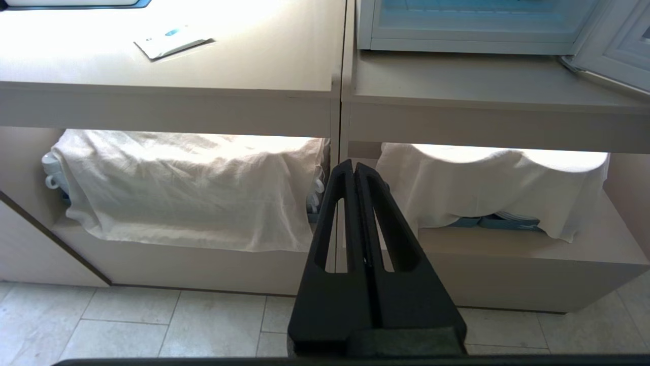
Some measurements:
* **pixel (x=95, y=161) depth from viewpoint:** 35in
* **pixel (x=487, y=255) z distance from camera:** 35in
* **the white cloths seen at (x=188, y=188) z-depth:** 35in
